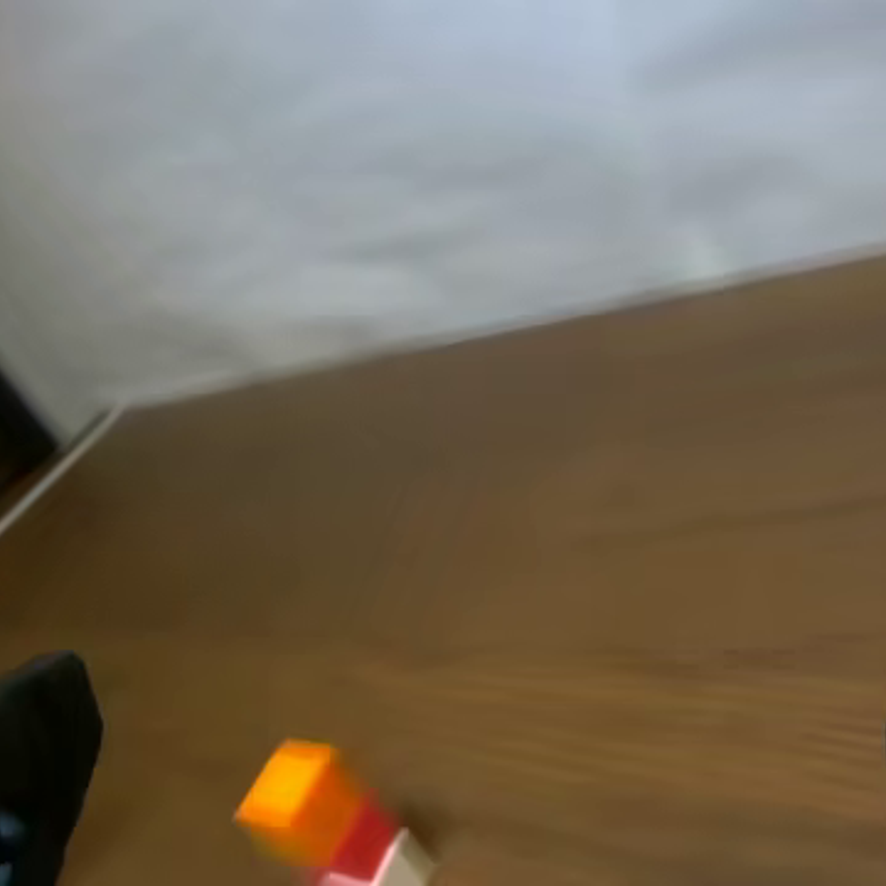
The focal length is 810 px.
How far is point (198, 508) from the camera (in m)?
0.72
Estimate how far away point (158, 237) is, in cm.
87.0
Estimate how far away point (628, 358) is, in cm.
61.1
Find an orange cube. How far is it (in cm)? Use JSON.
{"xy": [303, 801], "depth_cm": 28.0}
